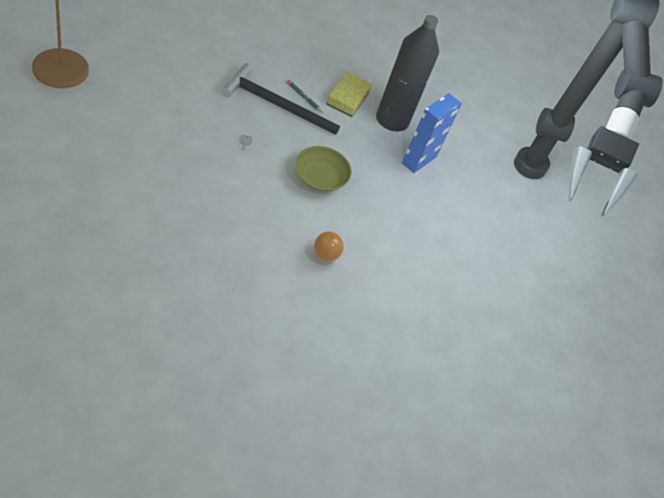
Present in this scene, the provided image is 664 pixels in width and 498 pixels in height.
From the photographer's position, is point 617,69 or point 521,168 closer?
point 521,168

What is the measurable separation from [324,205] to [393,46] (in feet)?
2.033

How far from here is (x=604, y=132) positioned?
1.629 m

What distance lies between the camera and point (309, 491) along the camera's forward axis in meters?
1.466

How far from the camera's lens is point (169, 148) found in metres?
1.859

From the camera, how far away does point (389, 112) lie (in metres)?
2.010

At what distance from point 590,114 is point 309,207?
2.944ft

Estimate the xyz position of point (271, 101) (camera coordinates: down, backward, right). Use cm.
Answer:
(-35.3, -200.0, -14.4)

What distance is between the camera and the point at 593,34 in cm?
248.7

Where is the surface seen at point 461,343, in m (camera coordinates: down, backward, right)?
(0.195, -1.725, 0.269)

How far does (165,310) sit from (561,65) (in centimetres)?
137.9

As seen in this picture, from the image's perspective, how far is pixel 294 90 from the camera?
80.95 inches

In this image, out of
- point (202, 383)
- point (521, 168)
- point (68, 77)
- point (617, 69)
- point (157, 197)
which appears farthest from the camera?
point (617, 69)

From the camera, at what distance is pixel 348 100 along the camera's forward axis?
2.034m

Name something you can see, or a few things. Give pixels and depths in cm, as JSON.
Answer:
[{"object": "marker", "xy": [304, 95], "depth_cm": 204.0}, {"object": "hammer", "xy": [275, 99], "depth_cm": 199.5}]

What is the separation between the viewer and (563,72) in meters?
2.344

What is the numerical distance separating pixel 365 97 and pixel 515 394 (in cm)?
84.0

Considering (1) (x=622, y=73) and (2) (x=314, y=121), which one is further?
(2) (x=314, y=121)
